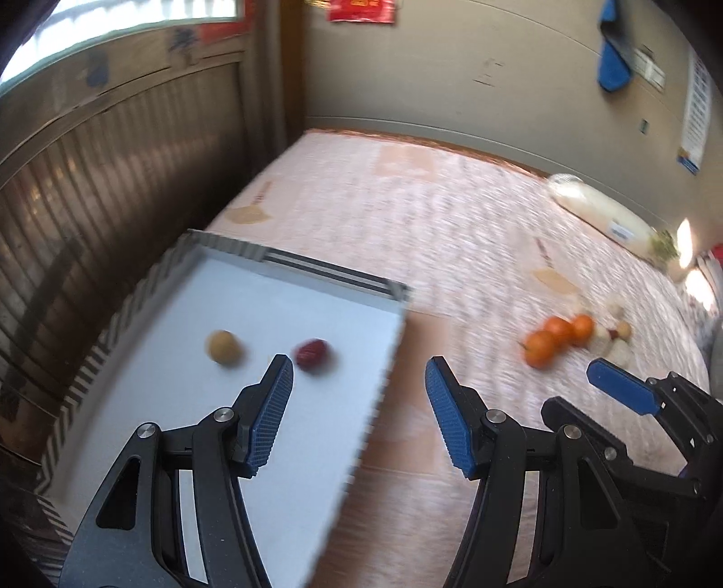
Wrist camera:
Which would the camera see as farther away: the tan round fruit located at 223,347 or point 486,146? Looks like point 486,146.
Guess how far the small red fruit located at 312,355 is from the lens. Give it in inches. Close to 7.5 inches.
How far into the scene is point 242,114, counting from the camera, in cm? It's roughly 46.3 centimetres from the lens.
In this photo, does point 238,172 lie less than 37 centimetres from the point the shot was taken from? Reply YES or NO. NO.
